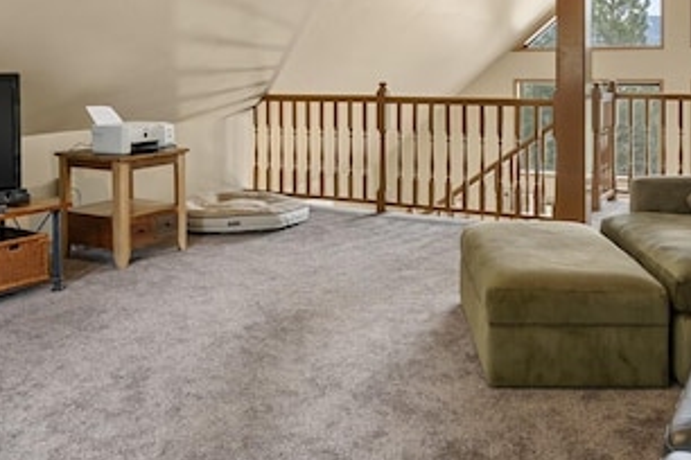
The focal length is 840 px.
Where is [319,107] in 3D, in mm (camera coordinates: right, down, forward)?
(-203, -982, 6627)

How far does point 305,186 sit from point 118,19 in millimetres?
2593

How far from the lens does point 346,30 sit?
6734mm

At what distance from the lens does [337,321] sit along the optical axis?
368 cm

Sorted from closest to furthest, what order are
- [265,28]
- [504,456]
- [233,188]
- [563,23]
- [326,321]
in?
[504,456] → [326,321] → [563,23] → [265,28] → [233,188]

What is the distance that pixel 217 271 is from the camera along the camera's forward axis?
4.62 m

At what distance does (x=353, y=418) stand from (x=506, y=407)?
1.60 ft

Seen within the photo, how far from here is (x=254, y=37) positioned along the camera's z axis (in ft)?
19.0

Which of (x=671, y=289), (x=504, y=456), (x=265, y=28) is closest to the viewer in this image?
(x=504, y=456)

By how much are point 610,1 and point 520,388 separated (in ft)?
23.7

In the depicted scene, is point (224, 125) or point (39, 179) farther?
point (224, 125)

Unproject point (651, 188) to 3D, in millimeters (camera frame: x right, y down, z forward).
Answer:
(1457, -202, 3968)

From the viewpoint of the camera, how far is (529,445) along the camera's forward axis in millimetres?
2427

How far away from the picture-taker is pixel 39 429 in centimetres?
261

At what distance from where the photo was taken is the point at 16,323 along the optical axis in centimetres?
369

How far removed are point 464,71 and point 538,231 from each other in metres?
6.11

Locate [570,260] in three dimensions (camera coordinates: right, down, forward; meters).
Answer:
(0.81, 0.10, 3.01)

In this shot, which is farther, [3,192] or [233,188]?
[233,188]

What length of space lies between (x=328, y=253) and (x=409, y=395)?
227 cm

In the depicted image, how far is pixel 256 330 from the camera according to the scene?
357 cm

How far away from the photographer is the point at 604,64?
358 inches

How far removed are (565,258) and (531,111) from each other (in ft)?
19.8

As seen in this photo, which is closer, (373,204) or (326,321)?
(326,321)
